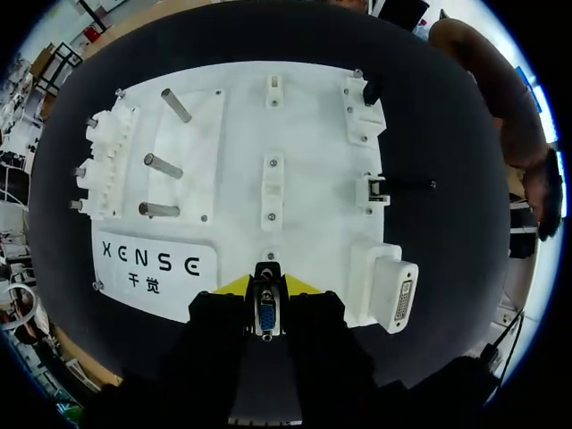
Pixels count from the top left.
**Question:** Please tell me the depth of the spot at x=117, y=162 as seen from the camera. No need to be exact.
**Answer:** The camera is 0.14 metres from the spot at x=117, y=162.

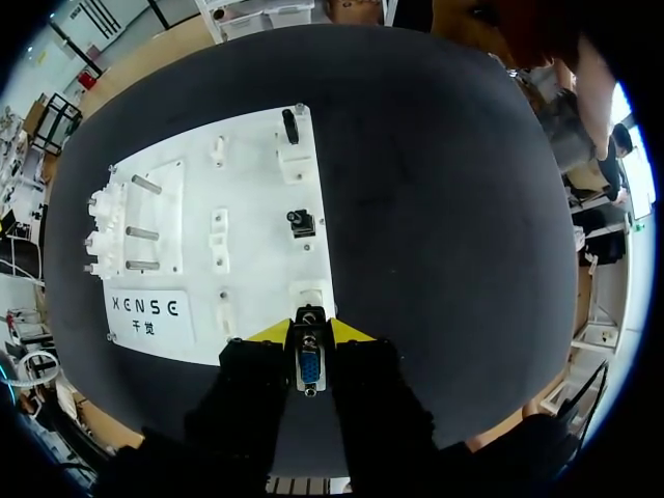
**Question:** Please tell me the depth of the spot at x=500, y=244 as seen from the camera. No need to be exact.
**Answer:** The camera is 0.19 metres from the spot at x=500, y=244.

